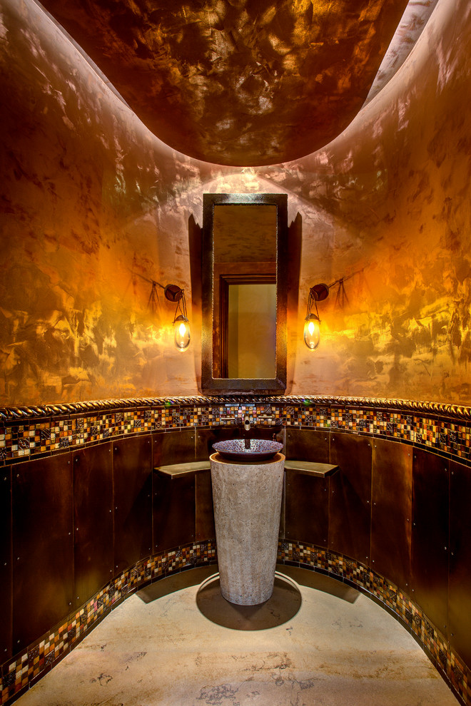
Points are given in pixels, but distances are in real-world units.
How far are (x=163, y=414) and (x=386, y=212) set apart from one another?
2.21 m

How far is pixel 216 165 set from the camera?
2951mm

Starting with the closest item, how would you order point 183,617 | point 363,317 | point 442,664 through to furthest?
point 442,664 → point 183,617 → point 363,317

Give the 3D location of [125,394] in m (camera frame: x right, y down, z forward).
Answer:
(-0.80, 0.30, 2.39)

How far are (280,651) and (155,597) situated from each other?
940mm

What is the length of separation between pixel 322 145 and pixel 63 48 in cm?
192

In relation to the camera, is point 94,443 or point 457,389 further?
point 94,443

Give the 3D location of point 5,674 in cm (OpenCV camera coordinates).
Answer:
(-103, 143, 147)

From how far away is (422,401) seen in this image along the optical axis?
196 cm

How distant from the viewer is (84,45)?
1.91 meters

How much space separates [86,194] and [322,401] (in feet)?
7.26

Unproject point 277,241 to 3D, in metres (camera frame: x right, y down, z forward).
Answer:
(0.35, -0.94, 2.77)

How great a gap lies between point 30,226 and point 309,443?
2364mm

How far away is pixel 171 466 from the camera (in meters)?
2.54

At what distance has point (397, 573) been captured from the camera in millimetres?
2061

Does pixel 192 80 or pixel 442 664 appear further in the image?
pixel 192 80

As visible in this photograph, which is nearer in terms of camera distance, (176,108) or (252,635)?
(252,635)

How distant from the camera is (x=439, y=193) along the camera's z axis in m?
1.83

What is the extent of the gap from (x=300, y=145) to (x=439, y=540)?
2.90 meters

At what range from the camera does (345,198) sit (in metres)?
2.66

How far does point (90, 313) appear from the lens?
212 centimetres

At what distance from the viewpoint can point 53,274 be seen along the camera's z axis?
1846 mm

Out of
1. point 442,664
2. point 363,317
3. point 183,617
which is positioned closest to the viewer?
point 442,664
